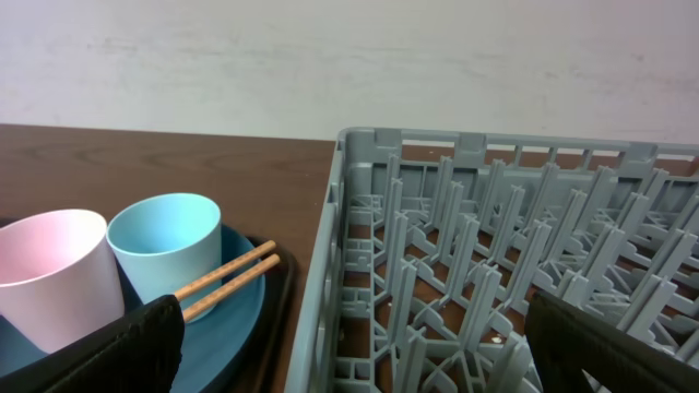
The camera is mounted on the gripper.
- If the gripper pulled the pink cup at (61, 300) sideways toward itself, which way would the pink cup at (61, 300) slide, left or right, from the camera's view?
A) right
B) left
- A
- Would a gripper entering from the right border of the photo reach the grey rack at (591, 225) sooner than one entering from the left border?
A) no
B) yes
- B
